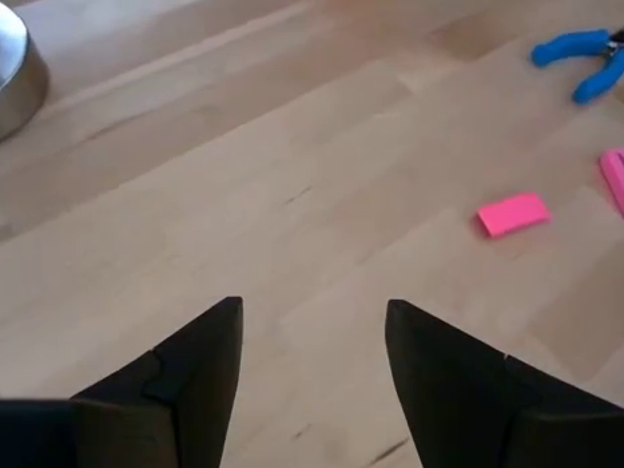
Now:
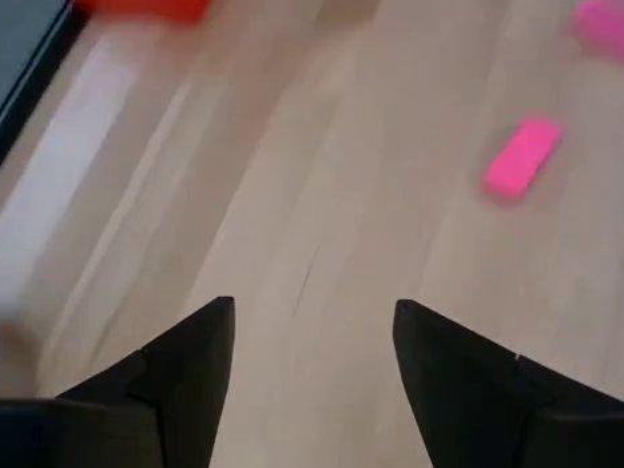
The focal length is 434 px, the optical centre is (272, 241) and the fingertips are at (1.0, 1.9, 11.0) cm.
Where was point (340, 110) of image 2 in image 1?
[404, 102]
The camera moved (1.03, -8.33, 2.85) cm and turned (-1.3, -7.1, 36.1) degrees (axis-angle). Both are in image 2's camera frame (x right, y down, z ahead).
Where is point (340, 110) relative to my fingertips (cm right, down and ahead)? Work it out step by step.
Match in image 1: (404, 102)
Lens distortion: small
Without the rotation = (404, 102) rotated by (1.3, 7.1, -36.1) degrees = (346, 17)
Parallax in y = 17 - 110 = -93 px
Pixels from centre = 17 - 241 = -224 px
Depth = (focal length × move down - pixels from centre × move ahead) / parallax = (434 × (-8.33) - (-224) × 2.85) / (-93) = (-3615.22 - (-638.4)) / (-93) = -2976.82 / (-93) = 32.0 cm
Right of the camera = (x - centre x) × depth / focal length = (340 - 272) × 32.0 / 434 = 5.0 cm
Down from the camera = (y - centre y) × depth / focal length = (110 - 241) × 32.0 / 434 = -9.7 cm
From the fingertips = (right, down, depth) - fingertips = (5.0, -9.7, 32.0) - (1.0, 1.9, 11.0) = (4.0, -11.6, 21.0) cm
Between the fingers? no
